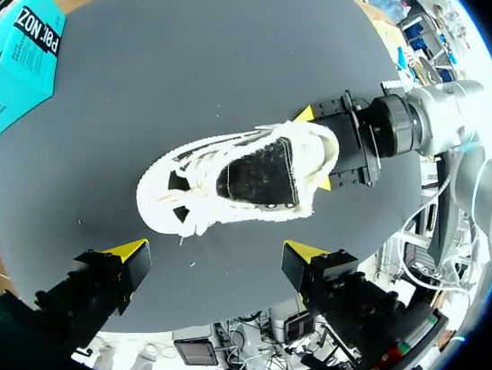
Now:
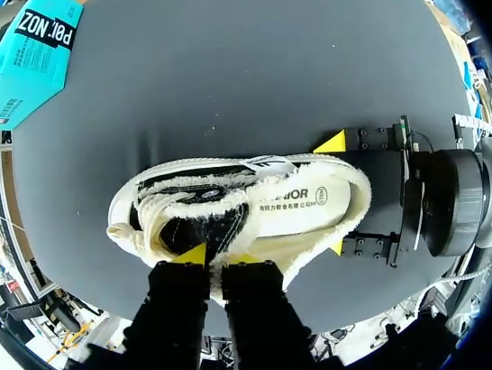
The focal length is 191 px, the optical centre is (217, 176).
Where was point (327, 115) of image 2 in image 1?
[296, 97]
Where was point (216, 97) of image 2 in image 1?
[217, 91]
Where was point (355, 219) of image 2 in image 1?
[332, 160]
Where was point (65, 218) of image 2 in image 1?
[62, 235]
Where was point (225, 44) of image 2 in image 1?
[216, 52]
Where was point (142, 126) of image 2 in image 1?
[153, 119]
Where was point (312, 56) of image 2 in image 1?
[279, 58]
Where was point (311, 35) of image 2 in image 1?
[276, 43]
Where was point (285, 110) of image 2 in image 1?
[267, 97]
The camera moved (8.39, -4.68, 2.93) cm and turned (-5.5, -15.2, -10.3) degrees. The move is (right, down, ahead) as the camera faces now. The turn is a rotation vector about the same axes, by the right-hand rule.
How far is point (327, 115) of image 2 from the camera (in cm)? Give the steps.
Same point in image 1: (296, 97)
Lens distortion: too large to triangulate
Depth by eye: about 16.7 cm
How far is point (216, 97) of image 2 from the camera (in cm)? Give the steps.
Same point in image 1: (217, 91)
Lens distortion: too large to triangulate
Depth by eye: about 18.8 cm
